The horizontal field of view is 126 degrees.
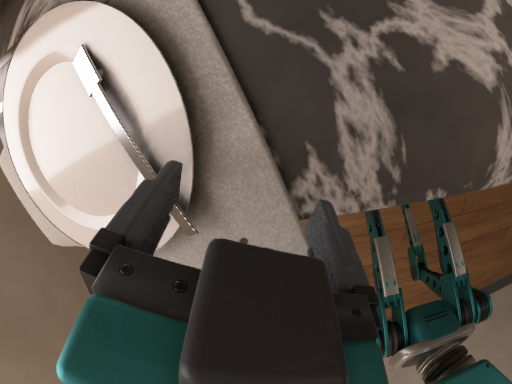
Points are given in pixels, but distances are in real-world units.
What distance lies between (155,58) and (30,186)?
0.255 m

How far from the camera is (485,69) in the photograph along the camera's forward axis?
0.116m

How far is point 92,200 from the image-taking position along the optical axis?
0.213 m

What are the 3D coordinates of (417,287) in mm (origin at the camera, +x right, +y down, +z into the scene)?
(1262, 746, 1399)

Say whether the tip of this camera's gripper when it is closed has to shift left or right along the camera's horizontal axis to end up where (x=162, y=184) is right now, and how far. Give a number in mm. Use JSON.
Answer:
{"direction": "left", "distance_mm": 45}

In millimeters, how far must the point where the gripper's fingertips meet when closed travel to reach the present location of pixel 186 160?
55

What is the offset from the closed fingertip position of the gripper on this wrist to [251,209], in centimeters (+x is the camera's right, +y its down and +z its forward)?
(0.2, 1.2, 4.7)

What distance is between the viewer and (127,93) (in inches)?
5.74

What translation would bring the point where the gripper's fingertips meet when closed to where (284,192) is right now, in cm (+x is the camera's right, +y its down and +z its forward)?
(3.0, -0.3, 3.6)

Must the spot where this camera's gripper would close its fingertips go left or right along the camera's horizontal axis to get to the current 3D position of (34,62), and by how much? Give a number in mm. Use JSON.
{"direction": "left", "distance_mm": 210}

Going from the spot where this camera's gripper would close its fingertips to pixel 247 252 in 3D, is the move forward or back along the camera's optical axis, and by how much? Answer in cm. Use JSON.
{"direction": "back", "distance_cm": 10.5}

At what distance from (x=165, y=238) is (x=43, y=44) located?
232 millimetres

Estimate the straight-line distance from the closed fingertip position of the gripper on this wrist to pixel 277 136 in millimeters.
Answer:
55

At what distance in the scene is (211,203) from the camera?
0.205 metres

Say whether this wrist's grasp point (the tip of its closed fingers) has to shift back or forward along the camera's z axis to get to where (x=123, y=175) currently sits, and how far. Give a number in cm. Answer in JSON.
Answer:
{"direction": "forward", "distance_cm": 3.4}

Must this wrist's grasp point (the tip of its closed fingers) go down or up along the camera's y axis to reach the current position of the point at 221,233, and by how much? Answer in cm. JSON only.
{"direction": "down", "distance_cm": 3.7}

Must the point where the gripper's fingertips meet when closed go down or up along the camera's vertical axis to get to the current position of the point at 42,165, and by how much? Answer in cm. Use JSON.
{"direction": "up", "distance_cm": 3.6}

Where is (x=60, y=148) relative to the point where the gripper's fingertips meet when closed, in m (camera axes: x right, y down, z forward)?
(-0.202, -0.050, 0.024)

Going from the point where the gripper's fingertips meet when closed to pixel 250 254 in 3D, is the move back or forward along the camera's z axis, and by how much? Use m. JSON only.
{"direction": "back", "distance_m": 0.105}
